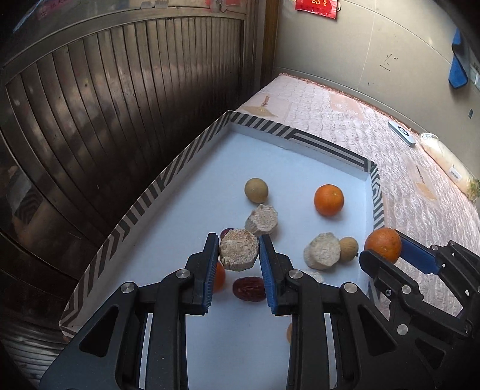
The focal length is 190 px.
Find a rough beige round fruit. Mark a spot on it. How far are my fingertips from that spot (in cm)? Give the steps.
Where the fingertips would meet: pixel (237, 244), depth ≈ 13.1 cm
Rough beige round fruit: pixel (255, 187), depth ≈ 18.0 cm
Forward = object depth − fingertip depth = 18.0 − 13.1 = 4.9 cm
Right of the fingertips ≈ 1.8 cm
Down from the fingertips ≈ -4.3 cm
Total distance = √(forward² + right² + down²) = √(4.9² + 1.8² + (-4.3)²) = 6.8 cm
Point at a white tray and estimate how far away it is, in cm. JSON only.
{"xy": [239, 348], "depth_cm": 11.0}
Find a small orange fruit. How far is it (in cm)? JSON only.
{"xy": [329, 196], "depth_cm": 17.0}
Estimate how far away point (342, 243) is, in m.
0.147
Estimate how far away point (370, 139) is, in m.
0.300
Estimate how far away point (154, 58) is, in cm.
21.7
